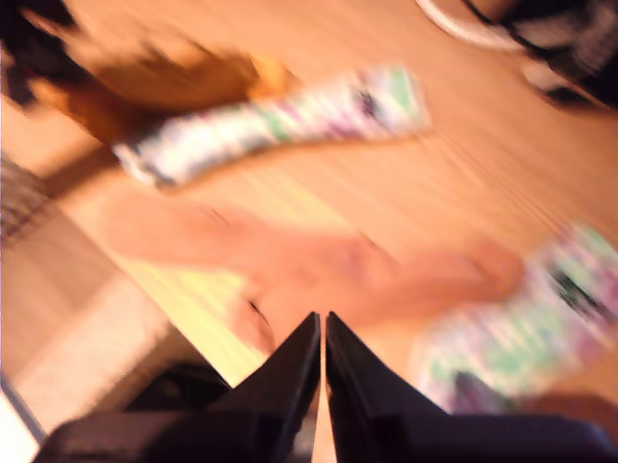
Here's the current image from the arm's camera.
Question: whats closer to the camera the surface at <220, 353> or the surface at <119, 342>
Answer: the surface at <220, 353>

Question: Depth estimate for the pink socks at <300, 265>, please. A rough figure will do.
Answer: 40 centimetres

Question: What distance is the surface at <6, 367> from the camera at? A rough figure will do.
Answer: 117 centimetres

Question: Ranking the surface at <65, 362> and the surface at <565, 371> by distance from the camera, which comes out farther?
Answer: the surface at <65, 362>

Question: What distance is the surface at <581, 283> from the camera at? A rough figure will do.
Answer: 36 centimetres

